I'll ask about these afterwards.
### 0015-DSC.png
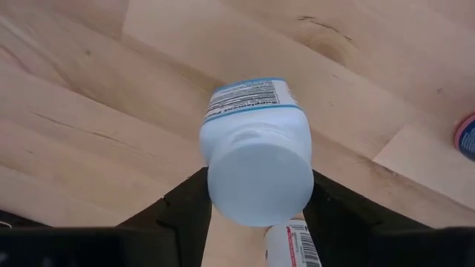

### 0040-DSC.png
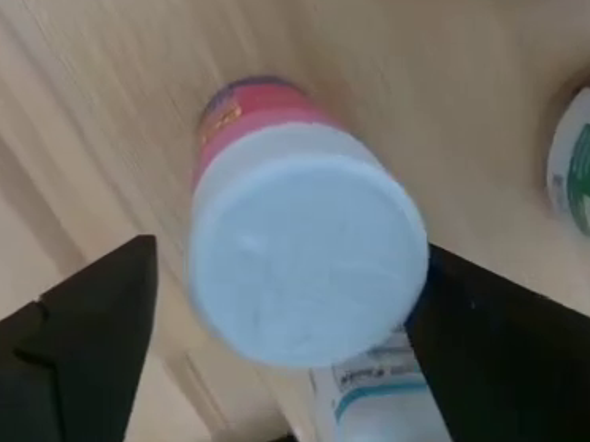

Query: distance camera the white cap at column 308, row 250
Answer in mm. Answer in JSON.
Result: {"answer_mm": 78}
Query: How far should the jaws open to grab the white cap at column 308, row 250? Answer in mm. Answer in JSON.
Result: {"answer_mm": 36}
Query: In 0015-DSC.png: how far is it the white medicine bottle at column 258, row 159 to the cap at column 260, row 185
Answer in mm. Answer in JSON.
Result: {"answer_mm": 10}
